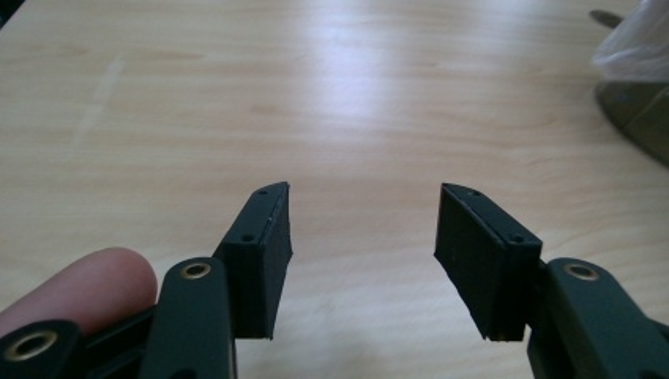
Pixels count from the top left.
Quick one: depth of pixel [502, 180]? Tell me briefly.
Around 20.4 cm.
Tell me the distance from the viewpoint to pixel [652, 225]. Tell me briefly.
Roughly 20.0 cm.
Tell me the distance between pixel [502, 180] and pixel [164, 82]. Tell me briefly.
Approximately 21.7 cm.
